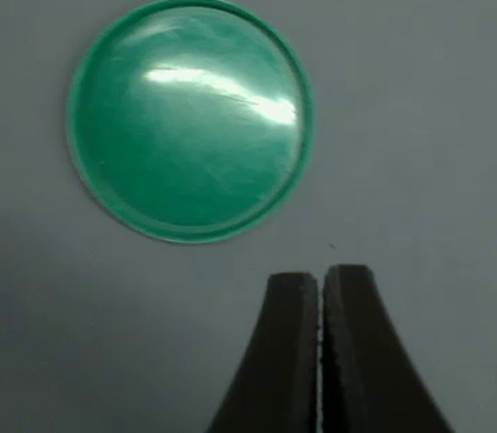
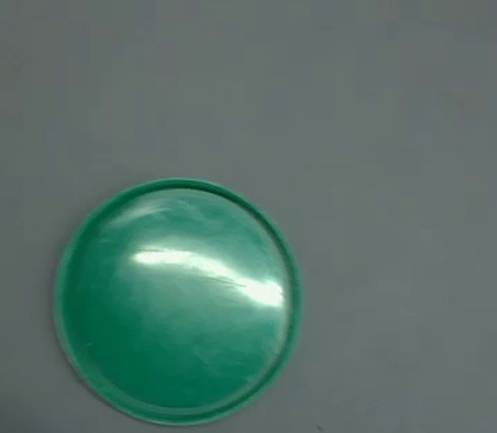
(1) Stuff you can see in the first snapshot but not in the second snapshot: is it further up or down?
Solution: down
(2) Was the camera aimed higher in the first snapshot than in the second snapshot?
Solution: no
